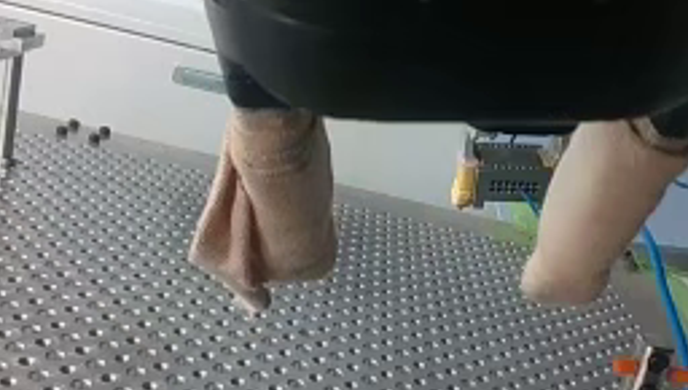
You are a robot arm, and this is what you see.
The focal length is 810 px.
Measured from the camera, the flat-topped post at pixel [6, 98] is 0.64 m away.
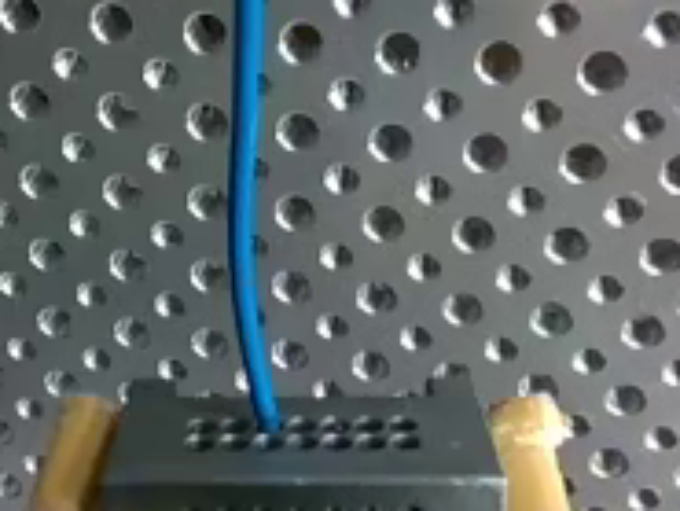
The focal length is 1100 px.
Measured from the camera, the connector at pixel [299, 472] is 0.11 m away.
